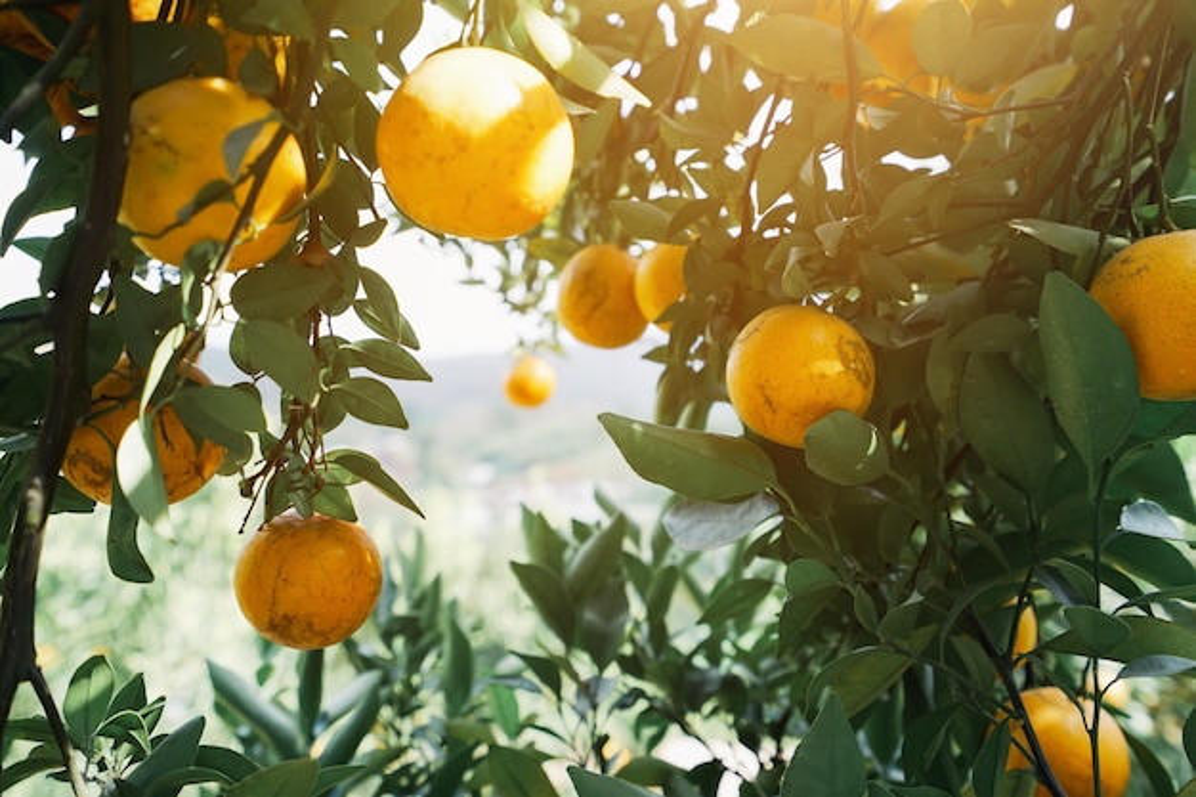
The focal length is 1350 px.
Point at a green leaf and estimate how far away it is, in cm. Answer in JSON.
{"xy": [1088, 369], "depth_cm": 54.6}
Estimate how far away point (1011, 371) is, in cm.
60.7
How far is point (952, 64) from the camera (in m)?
0.578
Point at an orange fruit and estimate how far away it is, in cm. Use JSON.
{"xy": [476, 144], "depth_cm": 49.0}
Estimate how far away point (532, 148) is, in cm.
50.2
